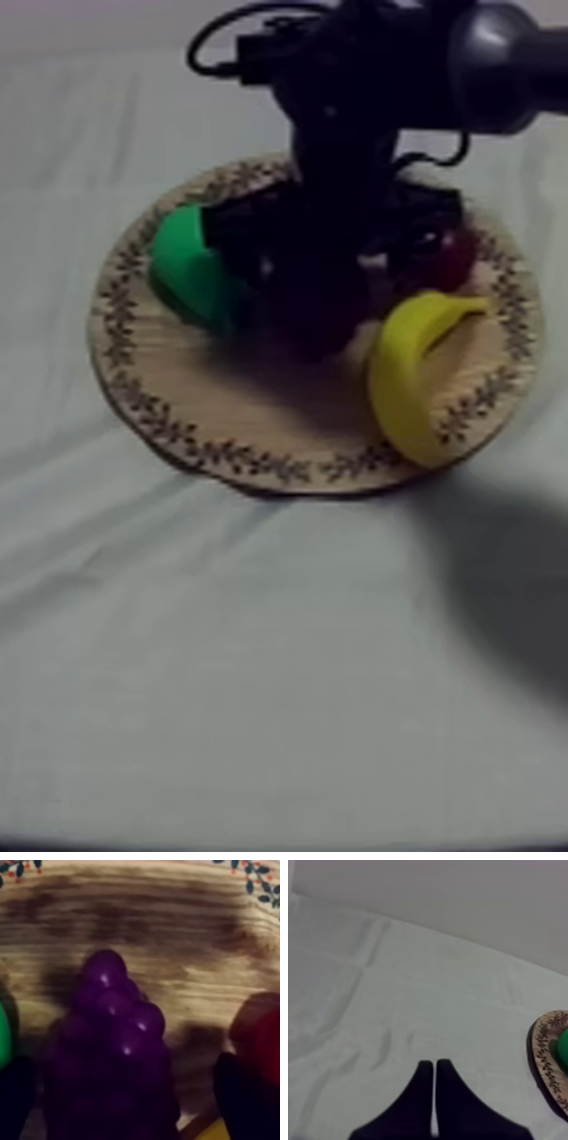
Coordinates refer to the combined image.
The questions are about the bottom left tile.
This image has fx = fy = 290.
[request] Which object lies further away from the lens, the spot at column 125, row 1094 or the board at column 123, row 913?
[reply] The board at column 123, row 913.
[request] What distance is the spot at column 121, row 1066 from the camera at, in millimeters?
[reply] 102 mm.
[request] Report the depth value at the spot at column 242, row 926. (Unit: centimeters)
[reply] 14.2 cm.
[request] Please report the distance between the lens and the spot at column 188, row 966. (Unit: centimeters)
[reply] 14.5 cm.
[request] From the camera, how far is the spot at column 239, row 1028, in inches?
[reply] 5.9 in.
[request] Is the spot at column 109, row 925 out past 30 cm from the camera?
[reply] No.
